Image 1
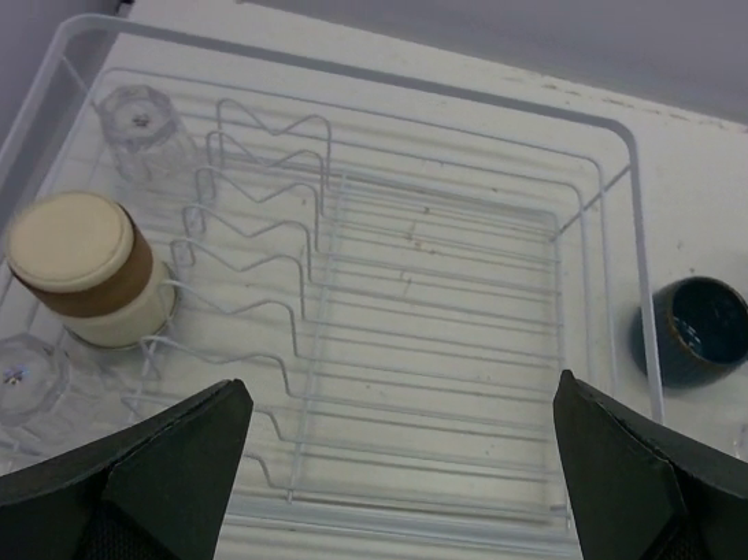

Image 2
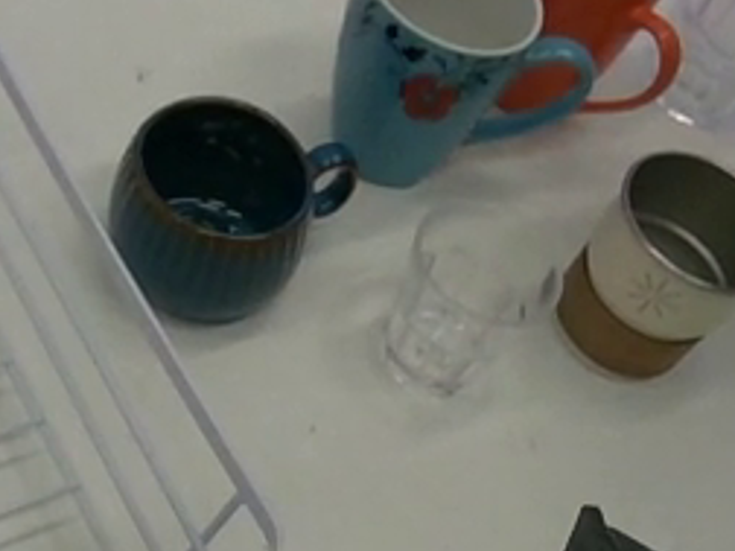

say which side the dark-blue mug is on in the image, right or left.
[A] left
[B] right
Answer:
A
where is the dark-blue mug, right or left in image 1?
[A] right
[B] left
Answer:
A
